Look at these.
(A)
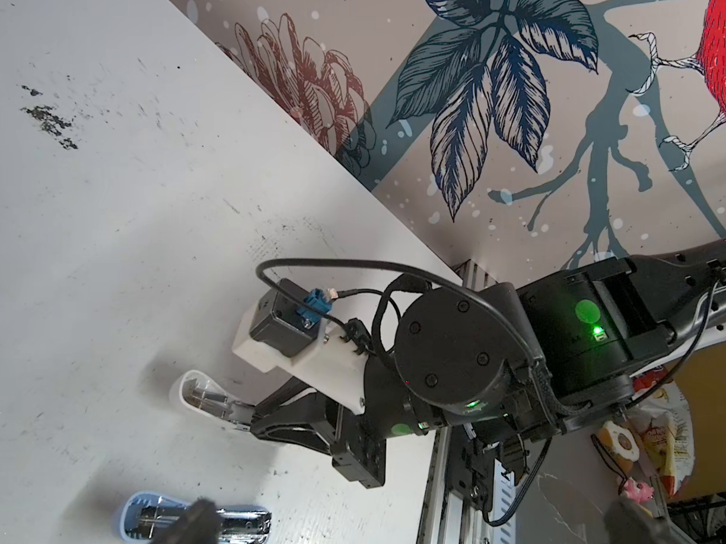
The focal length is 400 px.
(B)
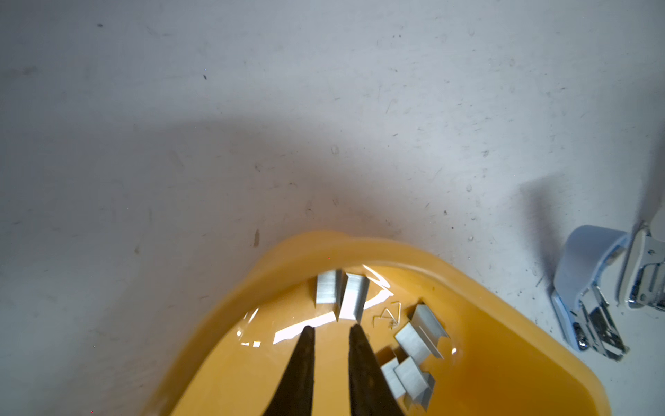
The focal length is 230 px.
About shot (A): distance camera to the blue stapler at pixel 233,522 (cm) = 30
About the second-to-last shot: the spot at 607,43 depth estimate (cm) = 48
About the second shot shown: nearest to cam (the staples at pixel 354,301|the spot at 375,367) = spot at 375,367
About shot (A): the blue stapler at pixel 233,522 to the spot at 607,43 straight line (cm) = 62
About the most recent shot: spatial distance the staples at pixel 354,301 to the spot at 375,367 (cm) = 5
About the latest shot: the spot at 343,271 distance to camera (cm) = 12
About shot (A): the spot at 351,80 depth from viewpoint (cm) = 62
